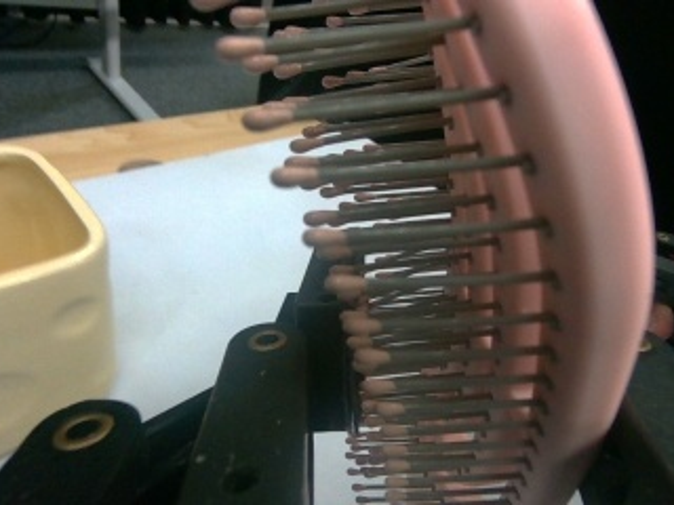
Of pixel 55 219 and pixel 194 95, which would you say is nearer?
pixel 55 219

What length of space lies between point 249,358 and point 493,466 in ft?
0.142

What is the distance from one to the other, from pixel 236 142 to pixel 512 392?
1.599 feet

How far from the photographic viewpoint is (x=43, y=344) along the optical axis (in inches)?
7.41

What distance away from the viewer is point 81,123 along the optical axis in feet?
4.800

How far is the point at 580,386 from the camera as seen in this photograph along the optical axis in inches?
2.25

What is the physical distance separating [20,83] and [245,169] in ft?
4.879

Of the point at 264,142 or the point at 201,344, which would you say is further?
the point at 264,142

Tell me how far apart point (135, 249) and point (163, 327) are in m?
0.072

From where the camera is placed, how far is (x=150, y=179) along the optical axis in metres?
0.396

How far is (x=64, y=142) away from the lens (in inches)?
17.17

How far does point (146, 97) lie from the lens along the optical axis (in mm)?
1662

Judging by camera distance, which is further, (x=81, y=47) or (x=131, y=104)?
(x=81, y=47)

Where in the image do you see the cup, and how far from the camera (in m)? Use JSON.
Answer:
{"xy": [5, 316], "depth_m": 0.169}

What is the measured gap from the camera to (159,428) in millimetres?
66

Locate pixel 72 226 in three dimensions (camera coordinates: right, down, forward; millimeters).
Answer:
(-111, -11, 204)

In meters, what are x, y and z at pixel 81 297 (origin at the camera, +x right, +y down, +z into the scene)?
(-0.100, 0.018, 0.188)

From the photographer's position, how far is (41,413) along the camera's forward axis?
0.708 ft
